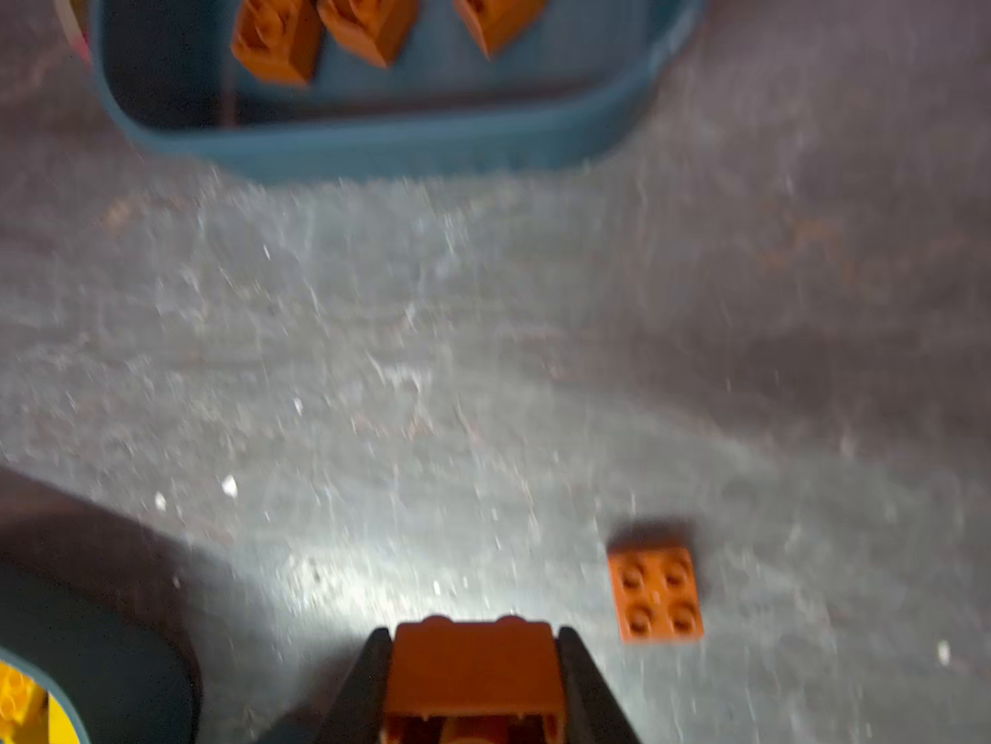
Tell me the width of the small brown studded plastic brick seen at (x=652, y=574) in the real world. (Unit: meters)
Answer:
Around 0.031 meters across.
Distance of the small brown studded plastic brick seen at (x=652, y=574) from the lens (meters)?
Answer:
The small brown studded plastic brick seen at (x=652, y=574) sits about 0.182 meters away.
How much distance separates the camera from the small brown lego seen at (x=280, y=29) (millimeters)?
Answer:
219 millimeters, roughly.
